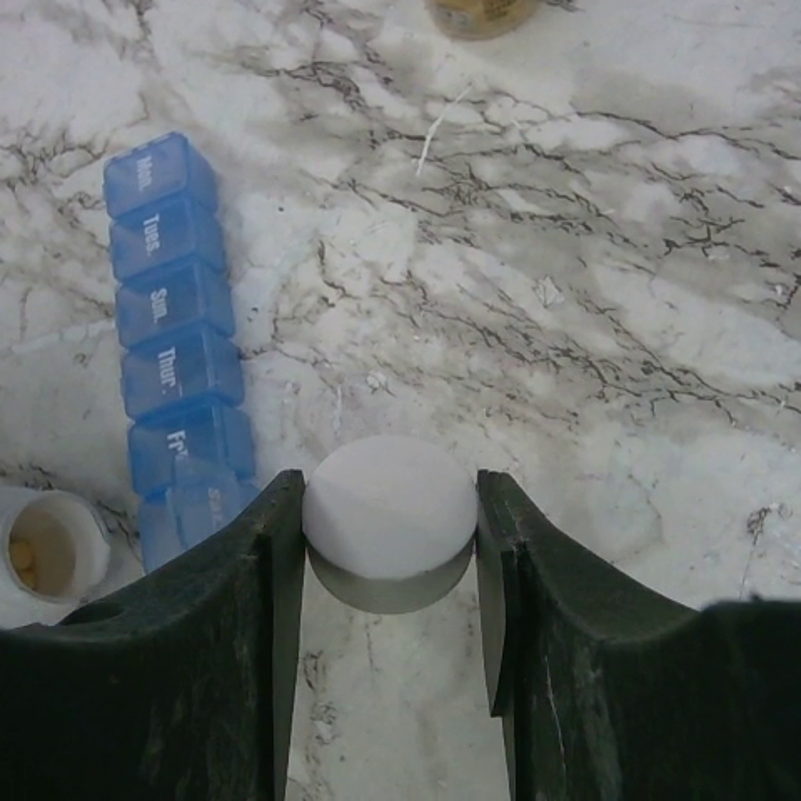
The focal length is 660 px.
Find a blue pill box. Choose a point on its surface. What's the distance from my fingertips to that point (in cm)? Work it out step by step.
Where the fingertips would meet: at (395, 484), depth ≈ 14.9 cm
Blue pill box: at (164, 167), depth ≈ 25.7 cm
Ahead = object depth - fingertip depth = 25.7 - 14.9 = 10.8 cm
Right of the fingertips ≈ -9.6 cm
Down from the fingertips ≈ -11.1 cm
Straight-line distance = √(ahead² + right² + down²) = √(10.8² + (-9.6)² + (-11.1)²) = 18.2 cm
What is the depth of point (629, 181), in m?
0.23
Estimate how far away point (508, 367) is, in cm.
22.6
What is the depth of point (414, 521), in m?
0.14
